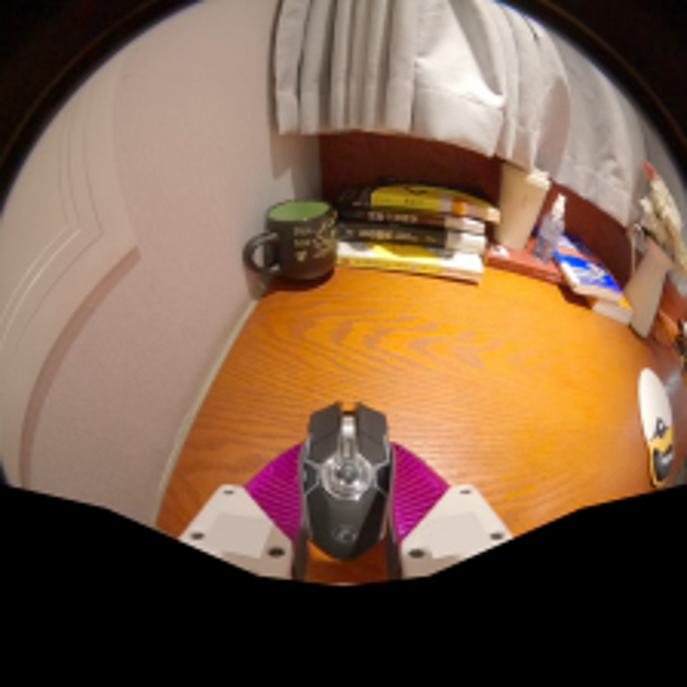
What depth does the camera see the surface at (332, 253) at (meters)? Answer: Looks like 0.329 meters.
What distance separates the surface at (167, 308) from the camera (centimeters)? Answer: I'd say 18.2 centimeters.
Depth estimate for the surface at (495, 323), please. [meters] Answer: Somewhere near 0.299 meters.
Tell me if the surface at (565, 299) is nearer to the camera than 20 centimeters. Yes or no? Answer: No.
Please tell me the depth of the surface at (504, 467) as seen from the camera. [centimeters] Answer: Its depth is about 18.5 centimeters.
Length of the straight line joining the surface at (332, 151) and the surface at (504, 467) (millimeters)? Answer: 569 millimeters or so.
